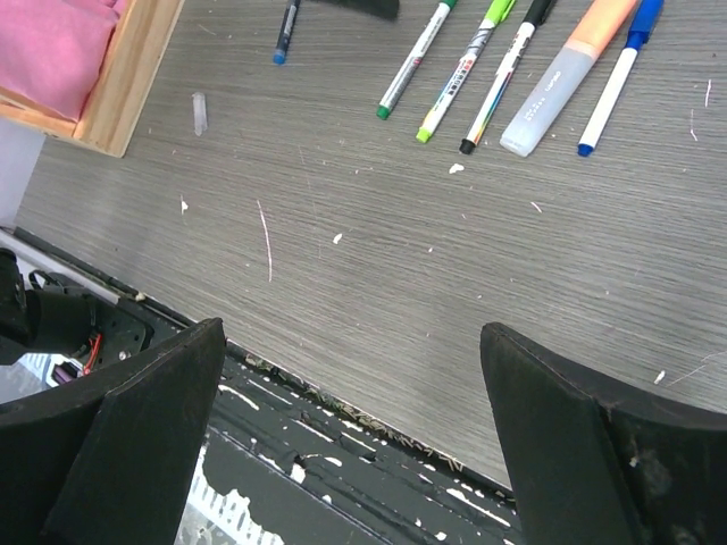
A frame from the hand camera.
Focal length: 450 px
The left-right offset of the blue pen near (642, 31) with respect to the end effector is 18 cm right.
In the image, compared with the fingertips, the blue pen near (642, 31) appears higher.
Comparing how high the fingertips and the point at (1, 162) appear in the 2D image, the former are lower.
